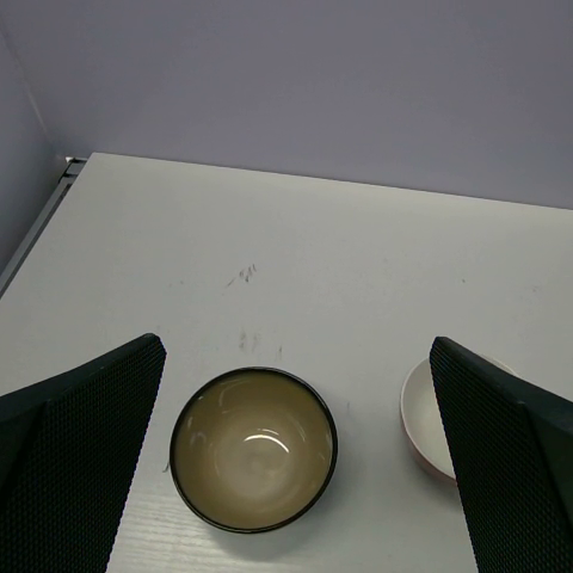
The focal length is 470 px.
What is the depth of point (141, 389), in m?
0.132
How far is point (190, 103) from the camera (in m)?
0.553
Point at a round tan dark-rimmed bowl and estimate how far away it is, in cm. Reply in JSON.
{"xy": [252, 448], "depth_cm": 39.5}
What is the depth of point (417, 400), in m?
0.419
